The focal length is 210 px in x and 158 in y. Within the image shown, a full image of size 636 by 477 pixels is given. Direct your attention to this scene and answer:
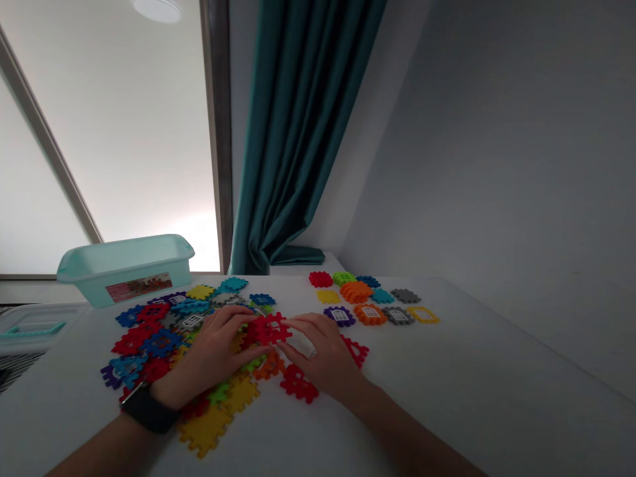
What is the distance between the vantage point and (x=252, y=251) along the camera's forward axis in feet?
3.614

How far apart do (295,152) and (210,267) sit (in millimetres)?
1152

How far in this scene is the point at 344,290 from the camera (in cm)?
53.8

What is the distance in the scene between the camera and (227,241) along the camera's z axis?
3.728 ft

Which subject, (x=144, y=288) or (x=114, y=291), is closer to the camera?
(x=114, y=291)

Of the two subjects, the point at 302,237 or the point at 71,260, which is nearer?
the point at 71,260

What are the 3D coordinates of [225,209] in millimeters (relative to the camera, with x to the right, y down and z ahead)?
(-478, -200, 1011)

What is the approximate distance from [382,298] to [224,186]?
2.954ft

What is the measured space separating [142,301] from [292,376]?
0.355 metres

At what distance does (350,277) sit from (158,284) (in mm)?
485

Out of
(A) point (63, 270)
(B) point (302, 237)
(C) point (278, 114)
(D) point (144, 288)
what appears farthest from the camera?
(B) point (302, 237)

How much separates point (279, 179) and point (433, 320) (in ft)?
2.544

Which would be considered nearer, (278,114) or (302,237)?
(278,114)

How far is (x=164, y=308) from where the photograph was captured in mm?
365

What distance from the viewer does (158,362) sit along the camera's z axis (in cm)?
27.8

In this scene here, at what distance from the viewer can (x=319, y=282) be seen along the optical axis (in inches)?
22.29

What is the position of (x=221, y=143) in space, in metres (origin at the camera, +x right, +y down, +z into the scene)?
(-0.410, -0.547, 0.822)

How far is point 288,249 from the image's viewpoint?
1234mm

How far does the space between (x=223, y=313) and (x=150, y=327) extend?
0.596 ft

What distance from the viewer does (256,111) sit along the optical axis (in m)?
0.671

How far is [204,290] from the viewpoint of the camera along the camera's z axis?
44.4 cm

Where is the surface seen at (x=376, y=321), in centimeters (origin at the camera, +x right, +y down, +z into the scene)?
(11.7, 22.7, 46.8)

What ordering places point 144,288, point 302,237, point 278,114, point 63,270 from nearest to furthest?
point 63,270
point 144,288
point 278,114
point 302,237
